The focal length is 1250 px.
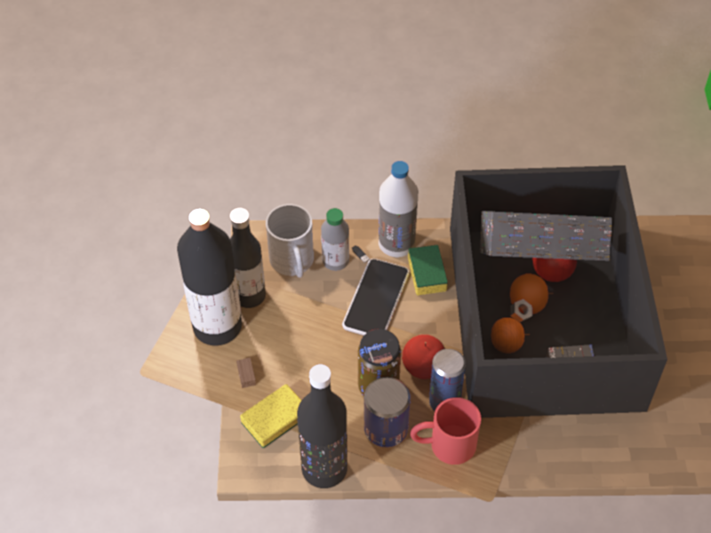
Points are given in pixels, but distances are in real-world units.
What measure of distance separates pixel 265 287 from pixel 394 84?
143.6cm

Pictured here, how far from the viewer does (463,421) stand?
2.069 meters

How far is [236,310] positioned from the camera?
214.2 cm

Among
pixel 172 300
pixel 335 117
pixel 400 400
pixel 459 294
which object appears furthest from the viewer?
pixel 335 117

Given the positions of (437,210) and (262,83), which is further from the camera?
(262,83)

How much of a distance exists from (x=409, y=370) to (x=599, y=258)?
0.378 m

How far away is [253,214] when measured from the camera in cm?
325.9

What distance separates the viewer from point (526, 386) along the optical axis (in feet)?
6.625

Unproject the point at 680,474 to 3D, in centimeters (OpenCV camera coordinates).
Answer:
(53.0, 34.0, 203.9)

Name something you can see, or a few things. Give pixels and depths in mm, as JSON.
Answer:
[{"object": "phone", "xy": [376, 297], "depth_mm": 2232}, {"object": "mug", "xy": [290, 250], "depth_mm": 2209}]

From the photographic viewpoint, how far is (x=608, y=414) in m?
2.104

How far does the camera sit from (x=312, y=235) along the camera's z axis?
7.326ft

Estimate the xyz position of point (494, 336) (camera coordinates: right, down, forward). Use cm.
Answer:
(23.8, 11.9, 213.9)

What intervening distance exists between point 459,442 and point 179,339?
0.536 m

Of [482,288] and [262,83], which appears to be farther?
[262,83]

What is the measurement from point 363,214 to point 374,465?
1.294 meters

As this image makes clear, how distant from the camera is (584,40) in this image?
3630mm

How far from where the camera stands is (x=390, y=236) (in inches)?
88.53
